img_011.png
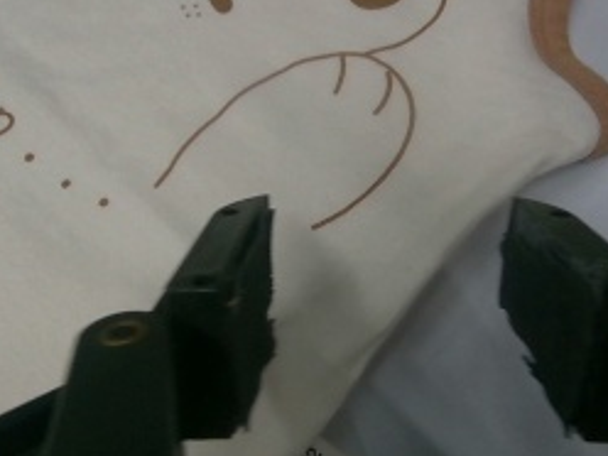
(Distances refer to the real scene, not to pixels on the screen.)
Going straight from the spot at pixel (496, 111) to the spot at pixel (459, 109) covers 9 mm.
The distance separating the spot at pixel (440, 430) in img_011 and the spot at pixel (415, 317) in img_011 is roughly 23 mm.
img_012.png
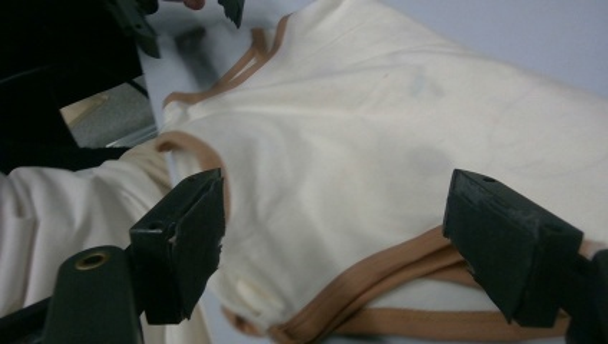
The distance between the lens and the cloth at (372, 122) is 201 mm.
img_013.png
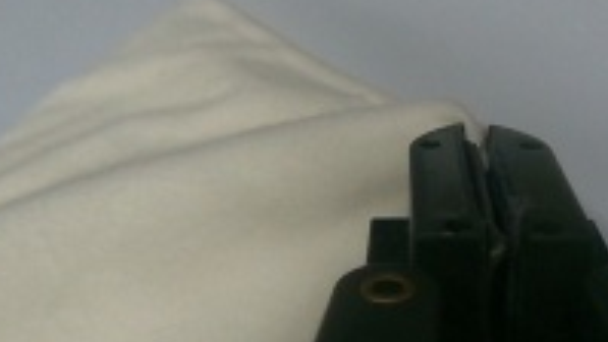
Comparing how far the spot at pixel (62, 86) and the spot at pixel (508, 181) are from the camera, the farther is the spot at pixel (62, 86).
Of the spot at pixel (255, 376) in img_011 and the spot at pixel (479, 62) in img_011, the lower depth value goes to the spot at pixel (255, 376) in img_011.
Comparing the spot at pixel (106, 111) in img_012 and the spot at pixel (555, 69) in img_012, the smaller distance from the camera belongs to the spot at pixel (555, 69) in img_012.
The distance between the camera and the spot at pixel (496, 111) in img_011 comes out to 135 mm.
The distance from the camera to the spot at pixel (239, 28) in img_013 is 202 mm.
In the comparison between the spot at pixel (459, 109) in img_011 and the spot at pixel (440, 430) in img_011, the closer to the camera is the spot at pixel (440, 430) in img_011.
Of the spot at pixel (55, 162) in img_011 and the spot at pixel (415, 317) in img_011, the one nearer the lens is the spot at pixel (415, 317) in img_011.
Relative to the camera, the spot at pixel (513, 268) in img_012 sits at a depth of 71 mm.
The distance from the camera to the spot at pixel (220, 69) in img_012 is 280 mm.
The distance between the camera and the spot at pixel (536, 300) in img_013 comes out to 75 mm.
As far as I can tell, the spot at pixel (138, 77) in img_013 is 200 mm from the camera.
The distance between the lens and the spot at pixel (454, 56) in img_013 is 194 mm.
